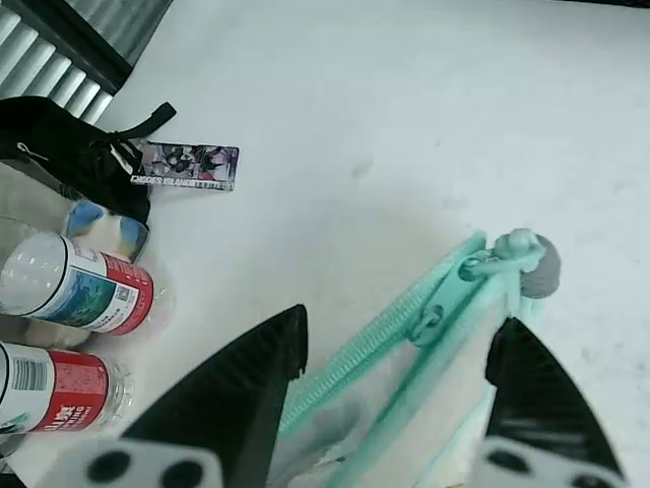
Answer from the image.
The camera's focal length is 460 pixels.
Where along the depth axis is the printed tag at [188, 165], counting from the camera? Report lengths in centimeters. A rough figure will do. 49 cm
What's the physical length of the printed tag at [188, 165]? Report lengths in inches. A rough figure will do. 4 in
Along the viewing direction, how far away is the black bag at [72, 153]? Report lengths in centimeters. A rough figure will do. 44 cm
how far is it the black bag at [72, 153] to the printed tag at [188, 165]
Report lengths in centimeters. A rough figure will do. 11 cm
